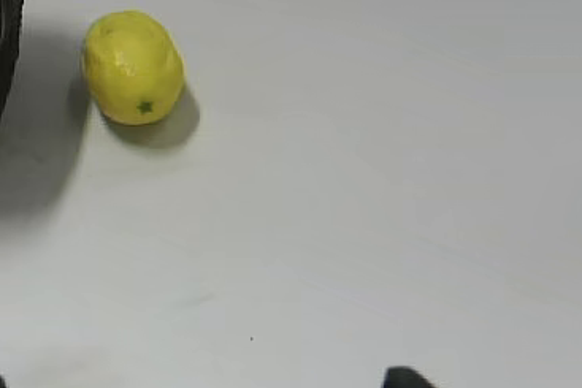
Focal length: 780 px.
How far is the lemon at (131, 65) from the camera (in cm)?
49.3
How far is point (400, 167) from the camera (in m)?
0.475
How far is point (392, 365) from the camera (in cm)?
39.3
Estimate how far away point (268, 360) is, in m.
0.403
